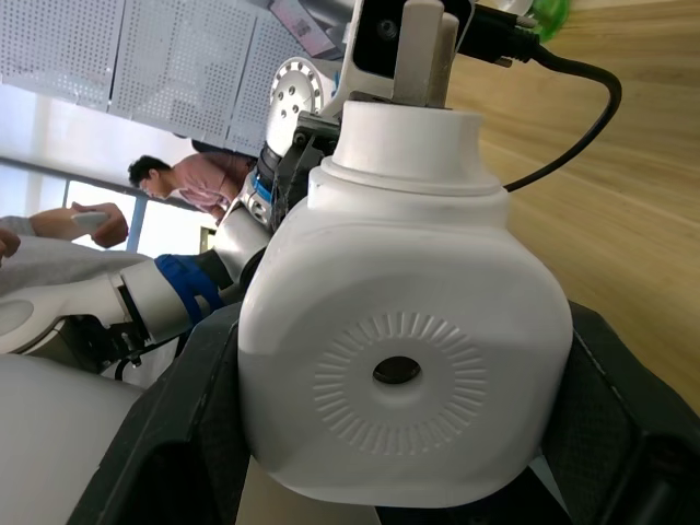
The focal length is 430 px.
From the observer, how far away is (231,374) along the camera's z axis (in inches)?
2.85

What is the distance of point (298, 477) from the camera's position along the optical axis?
0.08 metres

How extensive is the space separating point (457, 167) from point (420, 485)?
0.06 meters

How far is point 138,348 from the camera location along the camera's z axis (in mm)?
302

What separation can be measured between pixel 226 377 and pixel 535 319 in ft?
0.17

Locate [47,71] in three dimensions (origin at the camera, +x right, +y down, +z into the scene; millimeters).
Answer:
(-758, -476, 1057)

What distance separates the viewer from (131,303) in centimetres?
30.0

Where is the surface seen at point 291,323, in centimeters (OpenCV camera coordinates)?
(-0.9, 1.0, 6.7)

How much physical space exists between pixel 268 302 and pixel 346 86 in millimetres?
162

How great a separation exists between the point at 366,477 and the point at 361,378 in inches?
0.91

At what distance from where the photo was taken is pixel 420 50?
0.07m

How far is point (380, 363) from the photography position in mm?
75

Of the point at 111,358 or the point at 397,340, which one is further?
the point at 111,358

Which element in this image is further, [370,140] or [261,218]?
[261,218]

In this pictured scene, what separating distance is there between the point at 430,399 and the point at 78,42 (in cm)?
133.7

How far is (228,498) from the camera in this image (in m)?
0.07

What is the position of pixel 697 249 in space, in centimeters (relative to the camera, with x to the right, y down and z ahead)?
(21.8, -0.7, 26.4)

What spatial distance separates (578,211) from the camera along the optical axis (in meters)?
0.35

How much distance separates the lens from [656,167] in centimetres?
29.5
